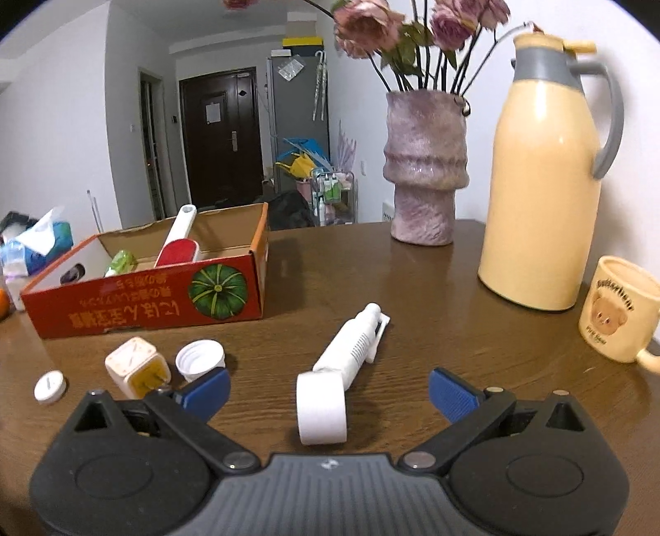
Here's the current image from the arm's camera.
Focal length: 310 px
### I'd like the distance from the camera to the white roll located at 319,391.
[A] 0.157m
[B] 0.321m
[A] 0.157m

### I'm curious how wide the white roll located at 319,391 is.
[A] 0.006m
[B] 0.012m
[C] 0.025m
[C] 0.025m

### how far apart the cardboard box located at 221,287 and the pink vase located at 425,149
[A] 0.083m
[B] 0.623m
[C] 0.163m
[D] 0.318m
[D] 0.318m

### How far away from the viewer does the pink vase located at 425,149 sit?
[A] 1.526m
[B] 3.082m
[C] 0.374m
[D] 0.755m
[C] 0.374m

